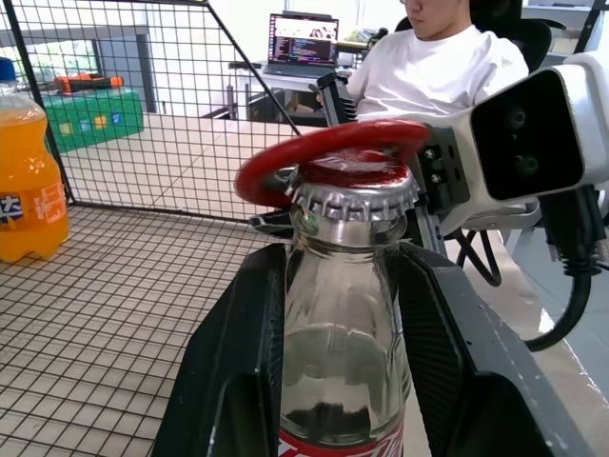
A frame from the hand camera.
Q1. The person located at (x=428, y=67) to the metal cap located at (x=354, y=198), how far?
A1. Best guess: 104 cm.

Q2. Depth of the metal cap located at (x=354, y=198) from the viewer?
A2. Looks like 8 cm.

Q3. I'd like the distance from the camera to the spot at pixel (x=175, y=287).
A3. The camera is 31 cm from the spot at pixel (x=175, y=287).

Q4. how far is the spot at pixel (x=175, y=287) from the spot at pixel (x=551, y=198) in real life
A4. It's about 27 cm.

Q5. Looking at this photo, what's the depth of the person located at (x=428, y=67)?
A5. It's about 98 cm away.

